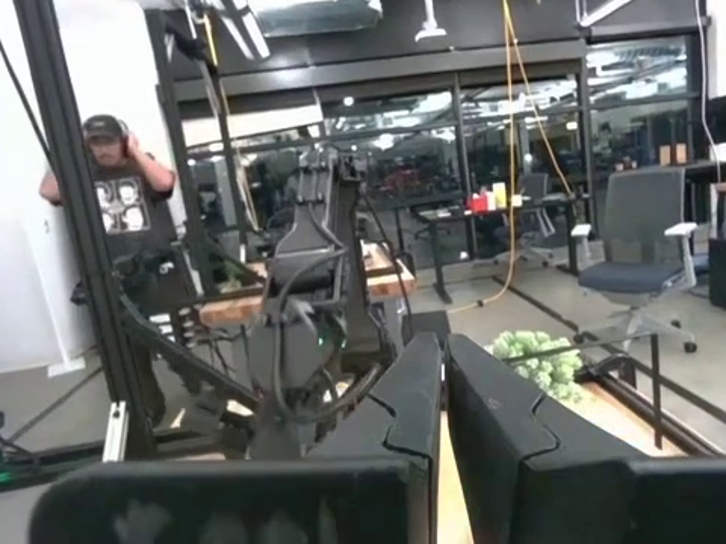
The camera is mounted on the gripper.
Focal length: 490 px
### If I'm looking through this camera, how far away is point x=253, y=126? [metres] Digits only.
4.615

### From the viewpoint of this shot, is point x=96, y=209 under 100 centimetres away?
Yep.

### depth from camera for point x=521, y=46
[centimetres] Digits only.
444.4

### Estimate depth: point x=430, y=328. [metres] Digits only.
2.337

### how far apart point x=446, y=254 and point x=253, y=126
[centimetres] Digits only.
220.6

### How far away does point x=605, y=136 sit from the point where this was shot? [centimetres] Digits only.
464.4

